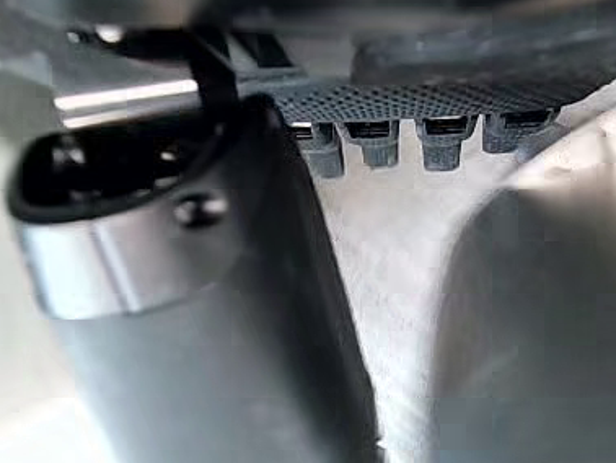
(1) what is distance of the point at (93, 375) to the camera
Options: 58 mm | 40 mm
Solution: 58 mm
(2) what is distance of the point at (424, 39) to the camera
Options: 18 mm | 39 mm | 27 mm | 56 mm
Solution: 56 mm
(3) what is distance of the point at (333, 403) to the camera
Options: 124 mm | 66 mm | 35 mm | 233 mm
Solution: 66 mm
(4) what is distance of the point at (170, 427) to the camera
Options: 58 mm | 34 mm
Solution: 58 mm
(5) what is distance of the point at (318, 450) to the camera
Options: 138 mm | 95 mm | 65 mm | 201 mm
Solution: 65 mm
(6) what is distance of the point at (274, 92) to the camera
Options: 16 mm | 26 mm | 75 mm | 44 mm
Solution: 75 mm
